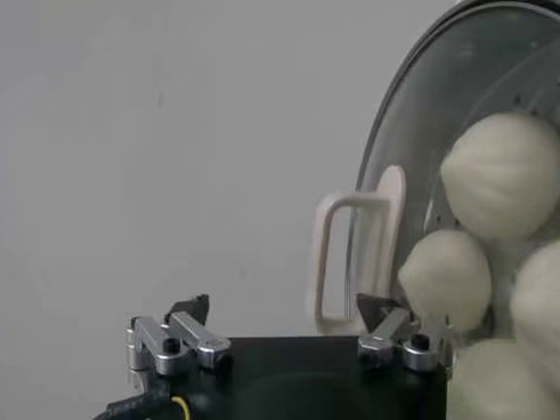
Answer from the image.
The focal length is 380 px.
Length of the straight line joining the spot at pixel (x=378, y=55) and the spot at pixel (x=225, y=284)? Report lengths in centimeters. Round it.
39 cm
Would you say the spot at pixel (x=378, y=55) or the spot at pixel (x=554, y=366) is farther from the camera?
the spot at pixel (x=378, y=55)
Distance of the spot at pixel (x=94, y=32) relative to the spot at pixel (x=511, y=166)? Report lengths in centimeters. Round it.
53 cm
